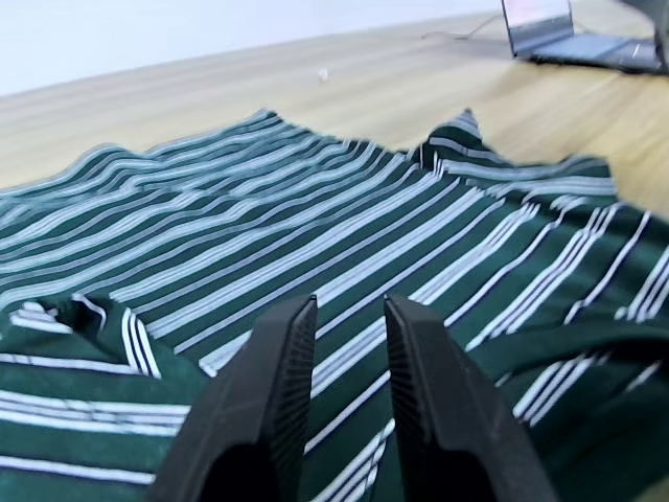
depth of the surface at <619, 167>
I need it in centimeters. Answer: 25.4 centimeters
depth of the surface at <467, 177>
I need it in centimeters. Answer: 24.9 centimeters
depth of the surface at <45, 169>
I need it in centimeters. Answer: 29.0 centimeters
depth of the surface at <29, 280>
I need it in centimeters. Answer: 18.2 centimeters
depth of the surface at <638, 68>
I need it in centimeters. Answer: 40.9 centimeters
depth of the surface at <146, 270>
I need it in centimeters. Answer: 18.7 centimeters
